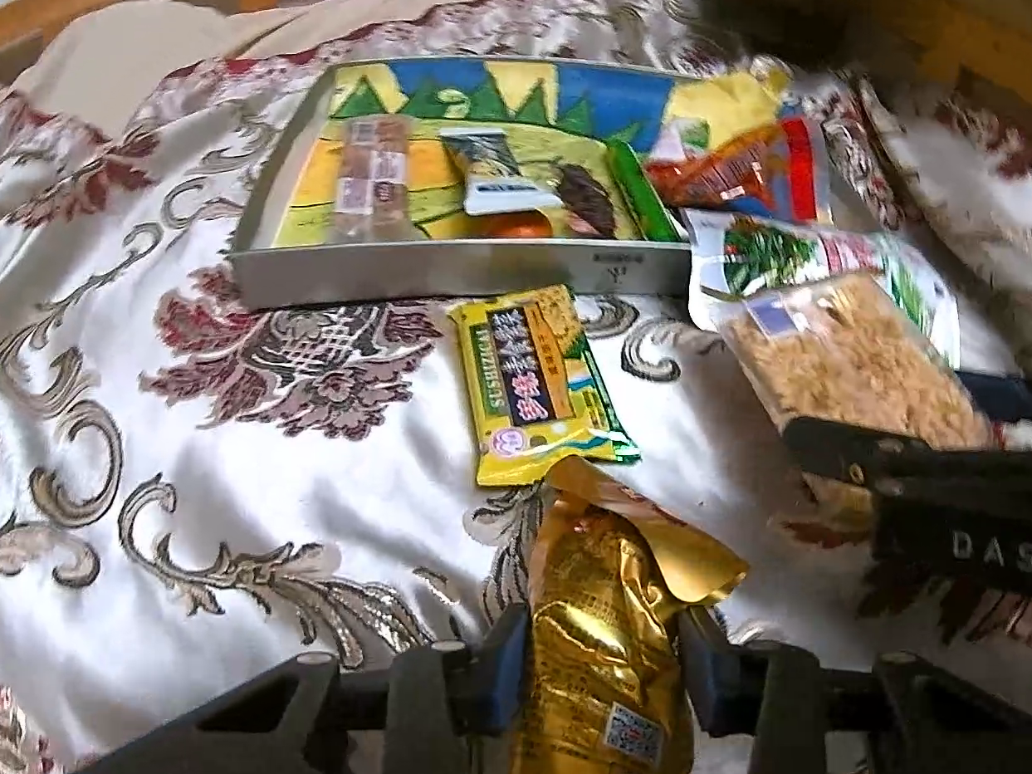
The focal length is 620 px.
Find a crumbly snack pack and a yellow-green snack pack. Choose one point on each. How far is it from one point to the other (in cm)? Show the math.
Crumbly snack pack: pixel (829, 350), depth ≈ 21.4 cm
Yellow-green snack pack: pixel (539, 395), depth ≈ 22.9 cm
Difference in the image plane ≈ 10.8 cm
Depth difference = 22.9 − 21.4 = 1.5 cm
Distance = √(difference in the image plane² + depth difference²) = √(10.8² + 1.5²) = 10.9 cm
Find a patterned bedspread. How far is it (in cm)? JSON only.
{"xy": [183, 489], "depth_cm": 19.6}
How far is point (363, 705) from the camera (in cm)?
8.7
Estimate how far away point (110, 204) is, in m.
0.284
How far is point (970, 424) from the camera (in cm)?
19.4
